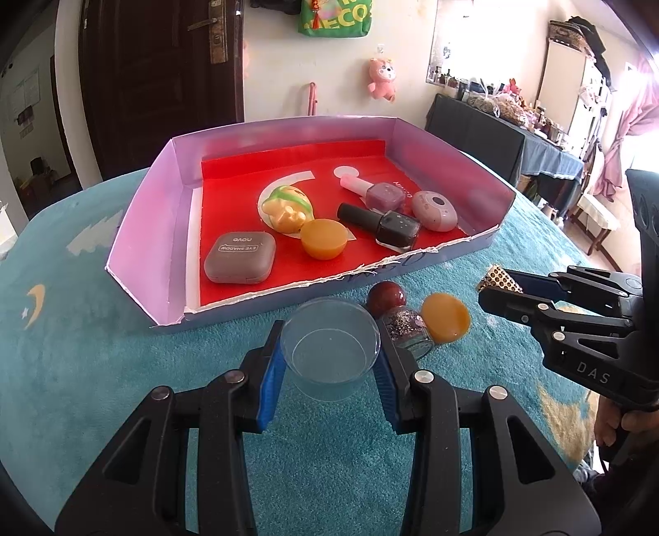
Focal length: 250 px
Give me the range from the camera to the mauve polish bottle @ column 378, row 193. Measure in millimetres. 239 millimetres
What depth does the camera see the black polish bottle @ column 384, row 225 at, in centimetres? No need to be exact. 20 centimetres
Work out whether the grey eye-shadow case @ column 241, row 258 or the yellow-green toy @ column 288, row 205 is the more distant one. the yellow-green toy
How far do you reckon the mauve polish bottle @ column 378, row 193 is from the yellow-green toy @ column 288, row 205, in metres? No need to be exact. 0.09 metres
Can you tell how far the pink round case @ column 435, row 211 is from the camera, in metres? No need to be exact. 0.22 metres
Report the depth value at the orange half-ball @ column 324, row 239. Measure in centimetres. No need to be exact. 19 centimetres
